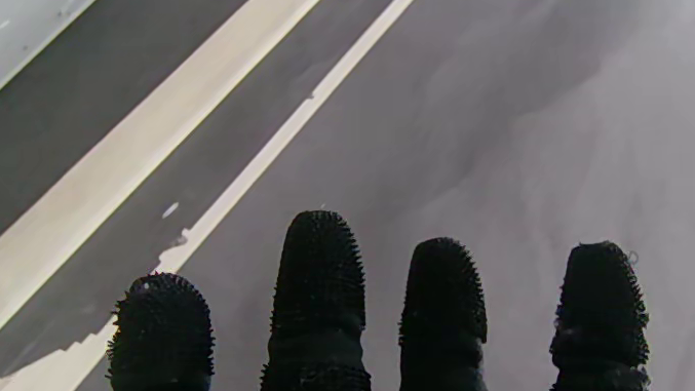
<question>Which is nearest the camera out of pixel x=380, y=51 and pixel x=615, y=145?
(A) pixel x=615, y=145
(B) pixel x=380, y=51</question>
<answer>B</answer>
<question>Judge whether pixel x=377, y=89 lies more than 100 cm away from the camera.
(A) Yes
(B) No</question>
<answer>B</answer>
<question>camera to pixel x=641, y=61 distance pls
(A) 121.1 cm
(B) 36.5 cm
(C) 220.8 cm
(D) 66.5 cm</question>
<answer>D</answer>
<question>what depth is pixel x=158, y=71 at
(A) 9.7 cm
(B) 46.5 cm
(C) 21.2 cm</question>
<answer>B</answer>
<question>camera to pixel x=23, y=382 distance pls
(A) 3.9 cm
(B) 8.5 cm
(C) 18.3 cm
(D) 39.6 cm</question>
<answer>D</answer>
